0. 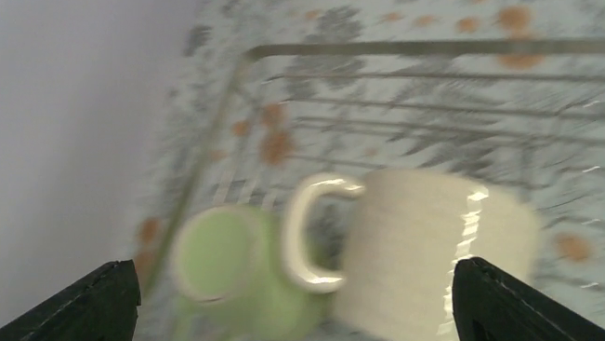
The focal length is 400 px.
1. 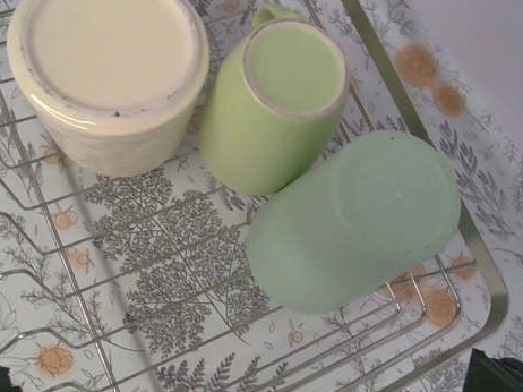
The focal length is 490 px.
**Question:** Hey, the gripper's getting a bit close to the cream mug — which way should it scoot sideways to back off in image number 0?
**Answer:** left

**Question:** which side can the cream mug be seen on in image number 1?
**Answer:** left

